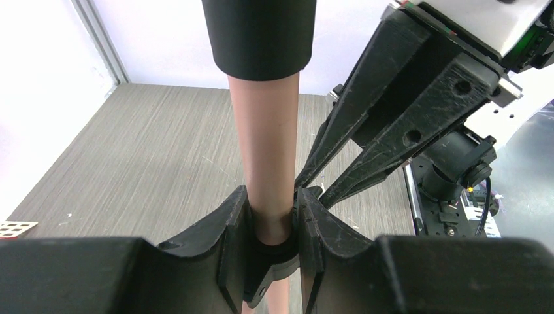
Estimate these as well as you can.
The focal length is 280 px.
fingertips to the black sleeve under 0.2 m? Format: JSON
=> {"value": true}
